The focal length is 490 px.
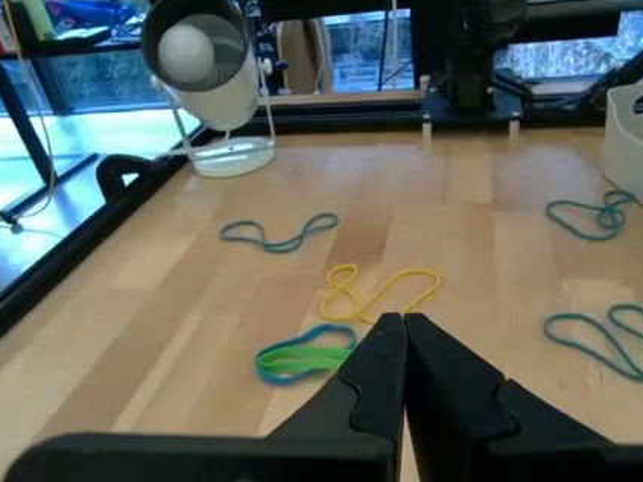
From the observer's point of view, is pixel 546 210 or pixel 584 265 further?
pixel 546 210

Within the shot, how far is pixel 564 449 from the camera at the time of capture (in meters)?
0.039

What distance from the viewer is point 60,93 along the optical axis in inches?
145.55

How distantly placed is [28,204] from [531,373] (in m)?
3.114

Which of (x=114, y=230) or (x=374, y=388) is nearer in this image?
(x=374, y=388)

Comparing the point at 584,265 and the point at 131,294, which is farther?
the point at 131,294

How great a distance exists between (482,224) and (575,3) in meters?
0.645

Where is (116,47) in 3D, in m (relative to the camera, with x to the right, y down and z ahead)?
(-0.782, -0.737, 1.921)

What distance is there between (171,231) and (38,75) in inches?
152.27

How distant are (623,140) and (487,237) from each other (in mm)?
157

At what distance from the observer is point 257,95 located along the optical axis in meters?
0.601

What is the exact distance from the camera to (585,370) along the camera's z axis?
0.955ft

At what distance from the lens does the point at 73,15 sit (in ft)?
7.592

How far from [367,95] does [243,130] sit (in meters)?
0.200

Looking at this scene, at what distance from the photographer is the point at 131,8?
2380mm

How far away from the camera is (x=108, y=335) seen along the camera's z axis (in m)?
0.384

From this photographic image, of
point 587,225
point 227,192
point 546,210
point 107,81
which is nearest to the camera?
point 587,225

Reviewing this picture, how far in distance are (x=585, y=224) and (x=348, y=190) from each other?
0.770 feet

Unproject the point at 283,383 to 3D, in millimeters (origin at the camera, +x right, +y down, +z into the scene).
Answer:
(-24, 92, 317)

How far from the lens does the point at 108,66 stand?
11.541ft

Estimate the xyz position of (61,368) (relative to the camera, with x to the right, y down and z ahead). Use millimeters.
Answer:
(-187, 92, 359)

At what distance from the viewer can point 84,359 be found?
36.4cm

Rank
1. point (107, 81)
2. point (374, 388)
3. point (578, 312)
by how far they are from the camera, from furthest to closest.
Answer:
point (107, 81), point (578, 312), point (374, 388)
